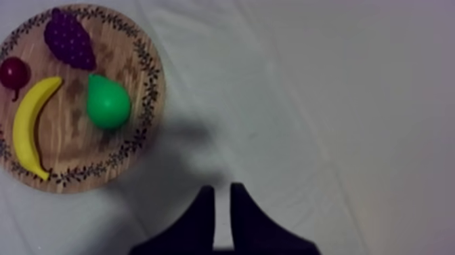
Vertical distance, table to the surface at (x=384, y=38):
20.4cm
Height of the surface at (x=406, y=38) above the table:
23.5cm
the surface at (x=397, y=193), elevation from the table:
11.8cm
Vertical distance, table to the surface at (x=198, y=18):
0.0cm
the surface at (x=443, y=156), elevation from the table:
22.2cm
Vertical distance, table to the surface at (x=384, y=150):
12.3cm
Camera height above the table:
38.3cm
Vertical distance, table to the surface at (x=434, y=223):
17.9cm
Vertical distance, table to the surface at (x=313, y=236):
0.0cm
